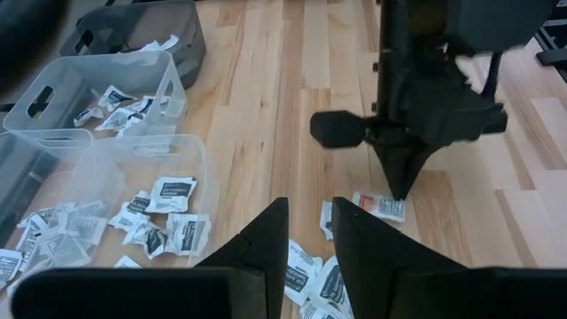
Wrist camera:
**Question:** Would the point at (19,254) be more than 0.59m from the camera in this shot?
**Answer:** no

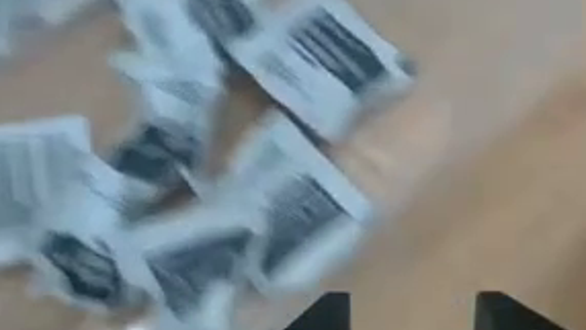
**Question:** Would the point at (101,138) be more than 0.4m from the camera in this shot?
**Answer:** no

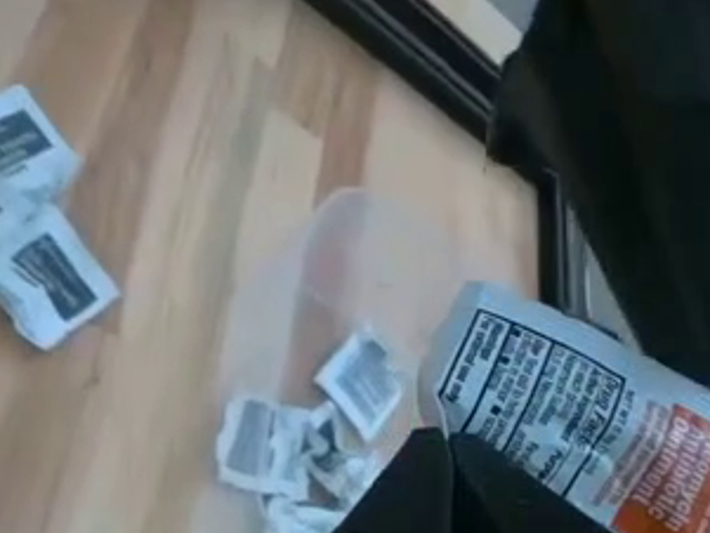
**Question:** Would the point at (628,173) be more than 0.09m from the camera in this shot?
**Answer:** yes

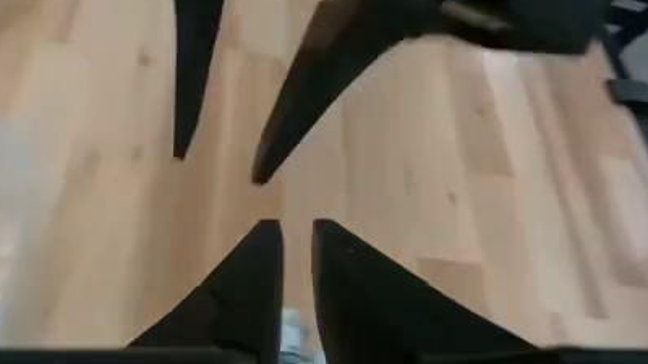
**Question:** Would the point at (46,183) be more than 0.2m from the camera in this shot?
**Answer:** yes

